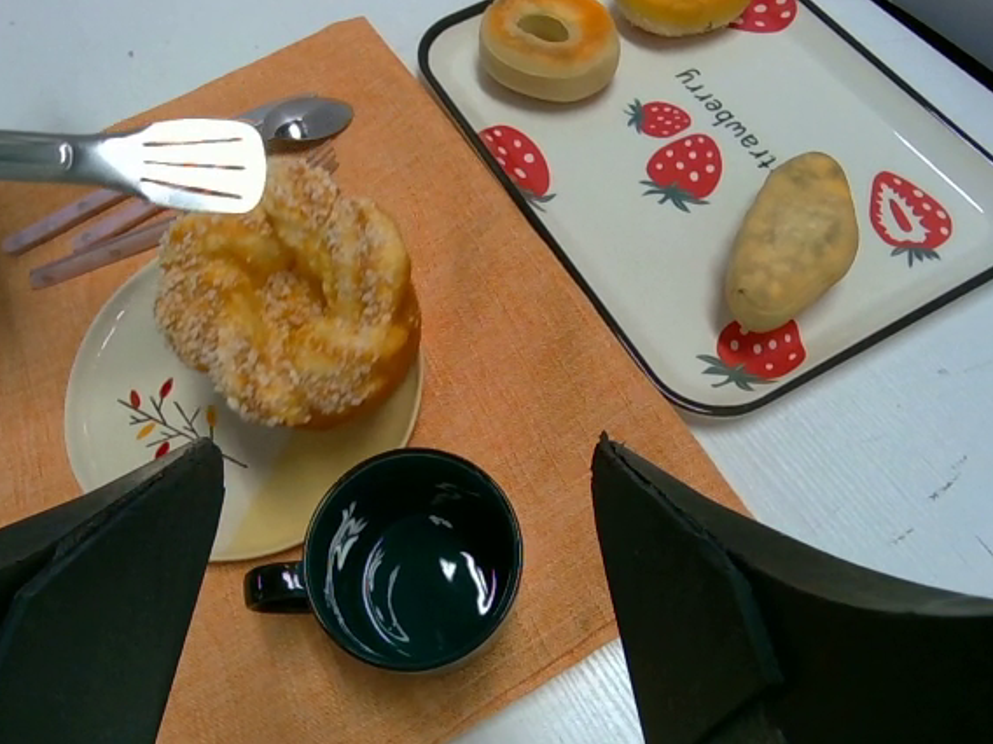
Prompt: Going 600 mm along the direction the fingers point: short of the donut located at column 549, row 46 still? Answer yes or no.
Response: no

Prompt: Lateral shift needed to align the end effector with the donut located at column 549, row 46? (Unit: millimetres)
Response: 79 mm right to line up with the donut located at column 549, row 46.

